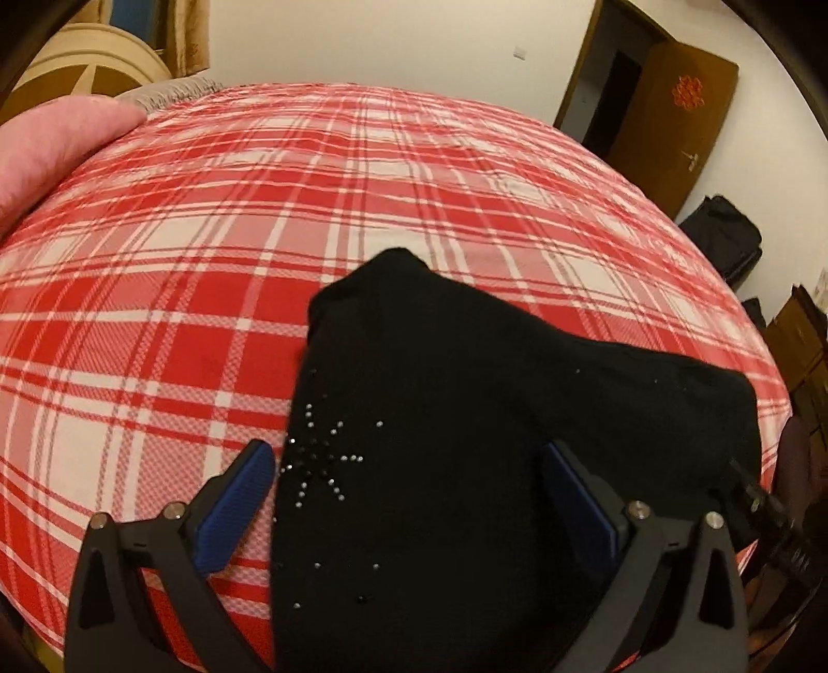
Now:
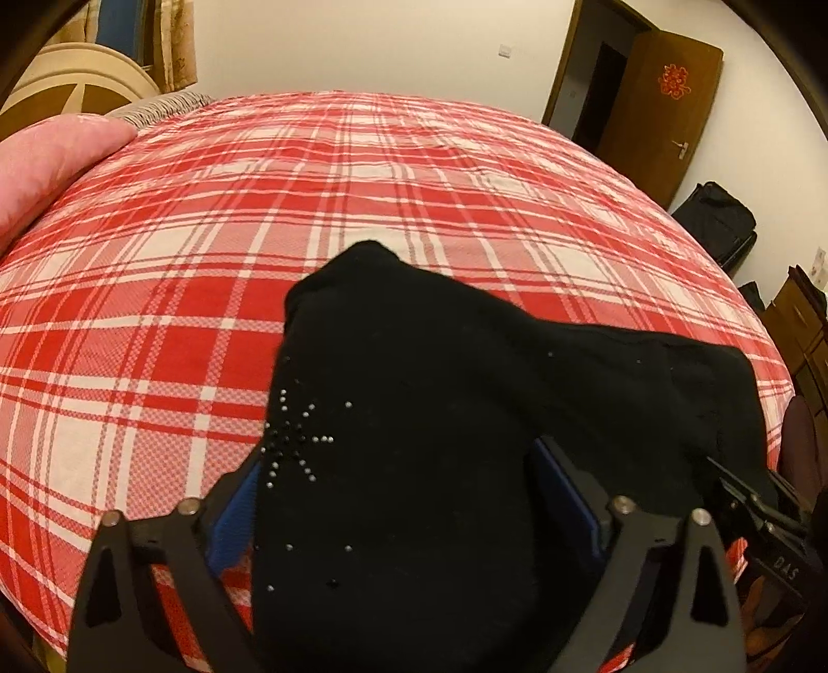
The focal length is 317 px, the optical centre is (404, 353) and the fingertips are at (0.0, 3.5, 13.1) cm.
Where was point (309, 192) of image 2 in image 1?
[326, 187]
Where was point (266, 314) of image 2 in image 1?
[284, 316]
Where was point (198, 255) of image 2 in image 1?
[211, 248]
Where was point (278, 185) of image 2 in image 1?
[293, 178]
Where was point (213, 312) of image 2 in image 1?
[228, 311]
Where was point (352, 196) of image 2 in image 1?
[370, 194]
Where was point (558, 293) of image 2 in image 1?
[576, 307]
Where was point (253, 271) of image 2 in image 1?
[270, 268]
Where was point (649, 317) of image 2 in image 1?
[660, 334]
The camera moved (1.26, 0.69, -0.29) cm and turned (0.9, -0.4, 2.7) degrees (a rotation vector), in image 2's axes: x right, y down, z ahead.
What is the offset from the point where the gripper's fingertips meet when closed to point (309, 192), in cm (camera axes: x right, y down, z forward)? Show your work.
Match in image 1: (326, 187)
Lens distortion: too large to triangulate
Depth ~ 25.7 cm
Right of the camera ~ -8.8 cm
Down from the camera ~ -14.9 cm
From the fingertips = (right, down, depth) - fingertips = (-8.8, -14.9, 25.7) - (0.0, 3.5, 13.1) = (-8.8, -18.4, 12.6) cm
Would the fingertips close on that exact spot? no
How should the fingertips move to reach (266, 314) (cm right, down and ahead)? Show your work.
Match in image 1: (284, 316)
Lens distortion: too large to triangulate
Depth ~ 15.6 cm
Right of the camera ~ -7.3 cm
Down from the camera ~ -2.0 cm
From the fingertips = (right, down, depth) - fingertips = (-7.3, -2.0, 15.6) - (0.0, 3.5, 13.1) = (-7.3, -5.5, 2.5) cm
Would the fingertips close on that exact spot? no
